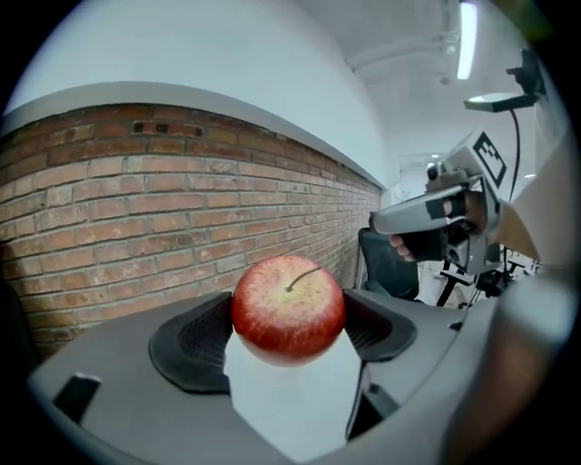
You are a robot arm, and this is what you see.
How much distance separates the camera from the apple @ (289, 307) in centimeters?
It's roughly 6.0cm from the lens.
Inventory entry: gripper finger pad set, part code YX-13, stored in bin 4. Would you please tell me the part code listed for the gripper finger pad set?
The part code is YX-13.
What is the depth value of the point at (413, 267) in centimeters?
About 77.6cm from the camera.
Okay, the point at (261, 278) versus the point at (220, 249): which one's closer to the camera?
The point at (261, 278) is in front.
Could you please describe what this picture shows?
A wide-angle view shows a red apple held between two dark gripper fingers above a grey surface, with a brick wall on the left and a hand holding a device on the right.
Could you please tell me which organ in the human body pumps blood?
The heart
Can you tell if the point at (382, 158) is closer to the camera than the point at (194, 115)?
no
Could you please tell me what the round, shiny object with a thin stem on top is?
It is a red apple.
